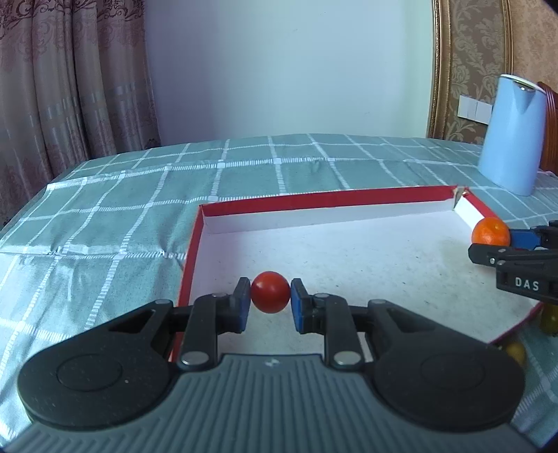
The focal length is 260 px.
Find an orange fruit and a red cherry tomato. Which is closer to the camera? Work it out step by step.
Orange fruit: pixel (491, 231), depth: about 17.9 cm
Red cherry tomato: pixel (270, 291), depth: about 14.0 cm
Depths: 14.0 < 17.9
Answer: red cherry tomato
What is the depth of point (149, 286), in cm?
20.4
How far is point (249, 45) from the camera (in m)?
0.896
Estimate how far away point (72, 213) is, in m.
0.311
